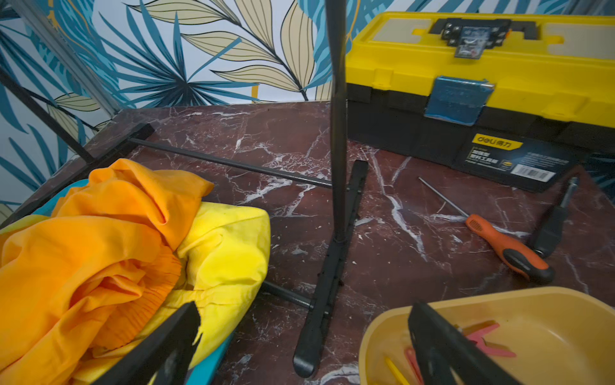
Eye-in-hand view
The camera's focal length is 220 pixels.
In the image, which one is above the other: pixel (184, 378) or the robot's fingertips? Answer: The robot's fingertips
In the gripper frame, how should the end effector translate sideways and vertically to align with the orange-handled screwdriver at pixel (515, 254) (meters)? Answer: Right: 0.27 m, down: 0.10 m
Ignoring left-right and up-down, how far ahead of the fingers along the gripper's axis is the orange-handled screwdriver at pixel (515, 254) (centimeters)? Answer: Around 15 cm
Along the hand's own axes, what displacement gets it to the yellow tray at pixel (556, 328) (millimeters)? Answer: Right: 274 mm, down: 142 mm, forward: 87 mm
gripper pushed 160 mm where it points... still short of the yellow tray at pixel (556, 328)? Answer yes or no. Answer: No
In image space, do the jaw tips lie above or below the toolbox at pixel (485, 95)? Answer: Below
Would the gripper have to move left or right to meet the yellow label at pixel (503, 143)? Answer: Right
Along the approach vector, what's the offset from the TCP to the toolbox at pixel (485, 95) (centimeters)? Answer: Around 23 cm
